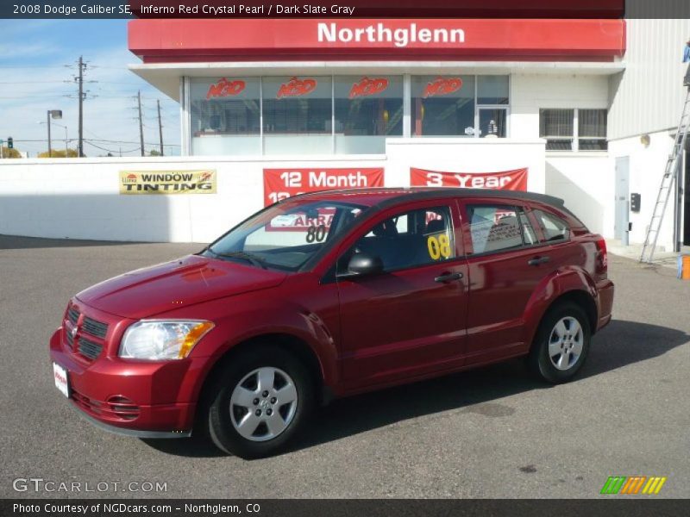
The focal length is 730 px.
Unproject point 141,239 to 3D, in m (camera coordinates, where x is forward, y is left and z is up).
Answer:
(19.09, 5.36, 0.51)

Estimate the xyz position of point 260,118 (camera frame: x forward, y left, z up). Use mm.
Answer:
(20609, 2411, 3978)

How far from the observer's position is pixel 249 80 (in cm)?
2058

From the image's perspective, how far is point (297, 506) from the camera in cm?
394

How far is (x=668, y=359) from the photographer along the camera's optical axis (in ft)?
23.2

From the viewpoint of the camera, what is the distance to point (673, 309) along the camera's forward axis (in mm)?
9734

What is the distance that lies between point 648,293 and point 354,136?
440 inches

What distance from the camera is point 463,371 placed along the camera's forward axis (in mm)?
6027

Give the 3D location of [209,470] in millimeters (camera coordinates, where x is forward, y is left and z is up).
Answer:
(4410, 825, -1286)

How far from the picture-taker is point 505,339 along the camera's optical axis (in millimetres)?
5762

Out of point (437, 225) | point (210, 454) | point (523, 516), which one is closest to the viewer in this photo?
point (523, 516)

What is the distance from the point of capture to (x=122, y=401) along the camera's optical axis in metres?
4.28

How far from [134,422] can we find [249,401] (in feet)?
2.27

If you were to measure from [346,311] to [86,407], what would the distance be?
1742 millimetres

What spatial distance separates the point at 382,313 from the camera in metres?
5.02

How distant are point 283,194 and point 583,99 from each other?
30.0 feet

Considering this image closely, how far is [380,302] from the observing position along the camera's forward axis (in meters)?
5.01

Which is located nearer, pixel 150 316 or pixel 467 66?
pixel 150 316

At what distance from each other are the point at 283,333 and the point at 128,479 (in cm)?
124

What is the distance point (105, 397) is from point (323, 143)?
16775mm

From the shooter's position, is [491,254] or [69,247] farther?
[69,247]

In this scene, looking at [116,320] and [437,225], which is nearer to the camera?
[116,320]

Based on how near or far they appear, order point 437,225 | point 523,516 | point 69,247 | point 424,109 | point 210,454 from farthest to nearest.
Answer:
point 424,109
point 69,247
point 437,225
point 210,454
point 523,516
